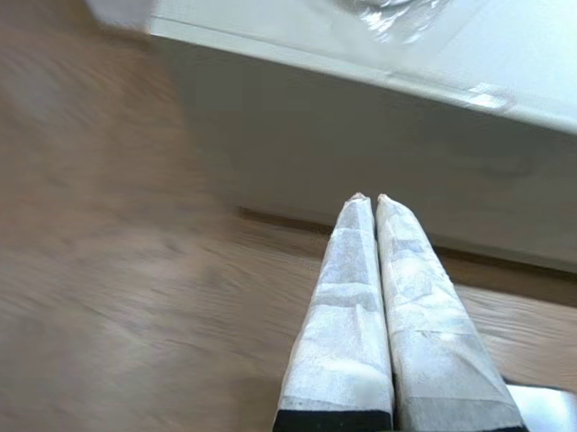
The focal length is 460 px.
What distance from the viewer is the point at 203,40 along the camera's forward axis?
1.426 feet

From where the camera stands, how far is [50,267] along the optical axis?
1.01 meters

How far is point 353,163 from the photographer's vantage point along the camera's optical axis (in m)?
0.62

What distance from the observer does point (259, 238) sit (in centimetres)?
101.9

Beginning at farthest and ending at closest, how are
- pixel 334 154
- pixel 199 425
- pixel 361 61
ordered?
pixel 199 425
pixel 334 154
pixel 361 61

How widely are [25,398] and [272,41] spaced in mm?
883

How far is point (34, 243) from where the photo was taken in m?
1.03

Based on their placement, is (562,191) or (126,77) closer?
(562,191)

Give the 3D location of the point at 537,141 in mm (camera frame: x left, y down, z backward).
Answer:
(-260, -79, -461)

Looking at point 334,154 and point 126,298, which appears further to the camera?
point 126,298

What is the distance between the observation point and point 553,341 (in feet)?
3.10

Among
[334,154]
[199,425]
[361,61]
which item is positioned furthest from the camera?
[199,425]

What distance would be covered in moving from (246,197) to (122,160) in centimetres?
35.3

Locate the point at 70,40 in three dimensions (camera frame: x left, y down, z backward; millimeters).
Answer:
(511, -415, -1162)

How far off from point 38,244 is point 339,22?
855 millimetres

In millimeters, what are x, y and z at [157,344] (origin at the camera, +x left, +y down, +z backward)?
(264, 264, -962)

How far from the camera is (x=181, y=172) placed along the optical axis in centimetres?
106.6

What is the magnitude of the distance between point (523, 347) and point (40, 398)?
1.00 m

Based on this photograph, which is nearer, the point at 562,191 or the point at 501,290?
the point at 562,191

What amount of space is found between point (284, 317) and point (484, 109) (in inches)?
25.66

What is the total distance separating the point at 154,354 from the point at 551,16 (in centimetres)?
88.2

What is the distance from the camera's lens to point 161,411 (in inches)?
36.40

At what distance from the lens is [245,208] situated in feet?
3.41
